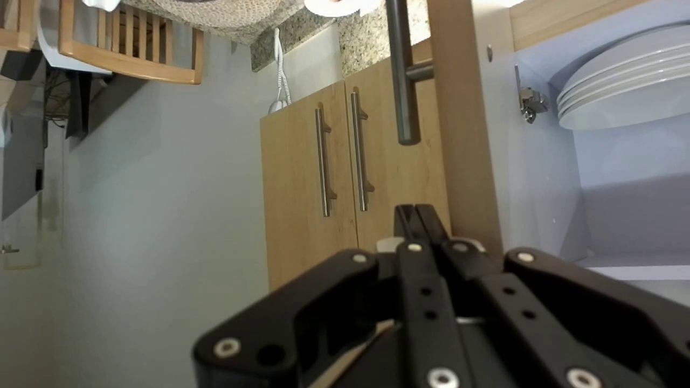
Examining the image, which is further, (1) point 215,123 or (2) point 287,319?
(1) point 215,123

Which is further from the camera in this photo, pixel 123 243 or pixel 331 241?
pixel 123 243

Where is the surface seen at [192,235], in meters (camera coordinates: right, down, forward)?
(-0.749, 0.196, 1.914)

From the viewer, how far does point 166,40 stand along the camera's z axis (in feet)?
5.131

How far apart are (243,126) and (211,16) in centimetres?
45.7

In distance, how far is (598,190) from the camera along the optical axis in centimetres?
67.0

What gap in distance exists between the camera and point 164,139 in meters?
2.141

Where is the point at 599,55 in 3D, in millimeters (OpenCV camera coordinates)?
(334, -185, 525)

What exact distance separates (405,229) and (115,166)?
296.4 centimetres

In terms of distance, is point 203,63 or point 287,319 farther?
point 203,63

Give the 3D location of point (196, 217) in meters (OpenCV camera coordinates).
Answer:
(-0.722, 0.111, 1.890)

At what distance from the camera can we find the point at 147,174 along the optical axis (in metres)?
2.284

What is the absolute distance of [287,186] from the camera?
2.781ft

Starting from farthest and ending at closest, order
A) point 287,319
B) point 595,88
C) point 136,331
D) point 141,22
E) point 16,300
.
point 16,300, point 136,331, point 141,22, point 595,88, point 287,319

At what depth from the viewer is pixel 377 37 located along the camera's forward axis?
108.6 cm

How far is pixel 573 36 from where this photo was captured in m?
0.501

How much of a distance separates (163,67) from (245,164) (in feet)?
1.562

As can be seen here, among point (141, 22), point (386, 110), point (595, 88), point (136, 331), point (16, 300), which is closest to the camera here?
point (595, 88)

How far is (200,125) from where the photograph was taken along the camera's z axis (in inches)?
73.25

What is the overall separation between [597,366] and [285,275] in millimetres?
805

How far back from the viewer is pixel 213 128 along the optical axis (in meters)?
1.782

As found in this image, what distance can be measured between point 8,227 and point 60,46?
286.1cm

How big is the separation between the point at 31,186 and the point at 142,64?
2.036 m
